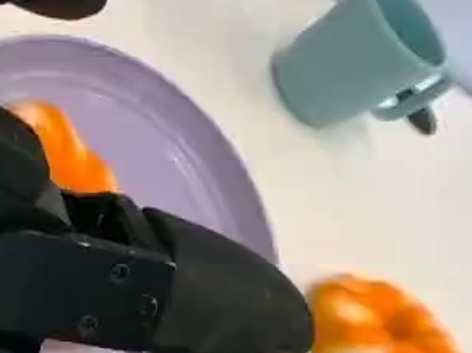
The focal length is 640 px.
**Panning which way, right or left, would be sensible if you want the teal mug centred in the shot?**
right

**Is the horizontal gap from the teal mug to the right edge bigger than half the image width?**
no

